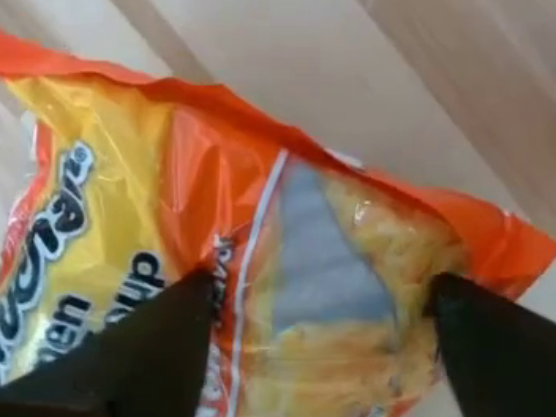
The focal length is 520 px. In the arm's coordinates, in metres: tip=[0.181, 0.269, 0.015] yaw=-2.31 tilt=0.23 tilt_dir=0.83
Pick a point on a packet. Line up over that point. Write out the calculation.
Packet: pixel (240, 300)
Going straight down, the gripper lands at: (323, 296)
Offset right in the picture ≈ -0.013 m
Offset up in the picture ≈ 0.007 m
Picture right, in the arm's axes = (cos(yaw), sin(yaw)) = (cos(-2.31), sin(-2.31)) = (-0.674, -0.739)
Picture up, in the arm's axes = (-sin(yaw), cos(yaw)) = (0.739, -0.674)
Move = offset right × picture right + offset up × picture up = -0.013 × (-0.674, -0.739) + 0.007 × (0.739, -0.674) = (0.014, 0.005) m
New position = tip + move = (0.181, 0.269) + (0.014, 0.005) = (0.195, 0.274) m
Length of the move = √(0.014² + 0.005²) = 0.015 m
Lined up before the move (within 0.02 m)? 0.015 < 0.02, so yes
